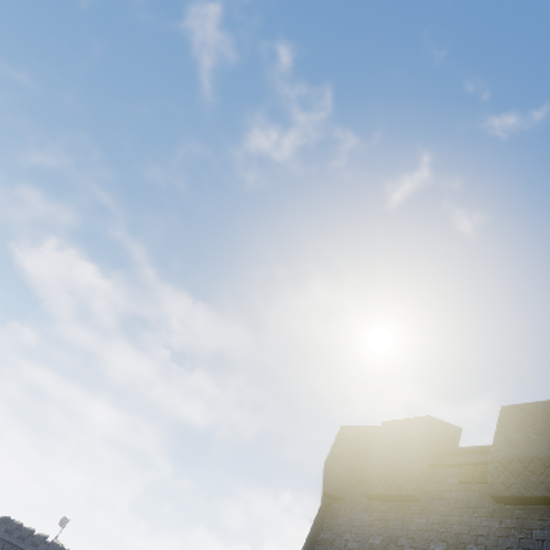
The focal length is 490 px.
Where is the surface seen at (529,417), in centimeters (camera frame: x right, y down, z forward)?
(459, 262, 812)

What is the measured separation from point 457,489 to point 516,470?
57.8 inches

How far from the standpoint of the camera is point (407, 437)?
9945mm

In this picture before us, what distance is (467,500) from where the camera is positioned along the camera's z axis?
827 cm

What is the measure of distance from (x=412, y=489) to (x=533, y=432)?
2634mm

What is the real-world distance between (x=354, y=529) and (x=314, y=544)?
1097mm

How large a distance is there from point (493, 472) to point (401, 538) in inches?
90.2

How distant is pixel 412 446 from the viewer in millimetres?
9627

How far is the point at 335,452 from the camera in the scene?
11.5m

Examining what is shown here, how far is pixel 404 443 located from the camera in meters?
9.86

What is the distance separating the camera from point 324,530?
10.3 metres

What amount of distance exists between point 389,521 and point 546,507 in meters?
3.18

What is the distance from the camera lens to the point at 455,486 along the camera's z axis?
8.70 metres

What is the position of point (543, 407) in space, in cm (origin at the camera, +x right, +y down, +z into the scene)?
(481, 244, 807)

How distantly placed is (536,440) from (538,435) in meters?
0.10

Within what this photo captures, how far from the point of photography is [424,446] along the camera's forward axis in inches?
378

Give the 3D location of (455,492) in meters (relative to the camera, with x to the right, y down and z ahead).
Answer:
(3.49, 4.24, 8.59)

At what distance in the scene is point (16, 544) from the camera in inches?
2954
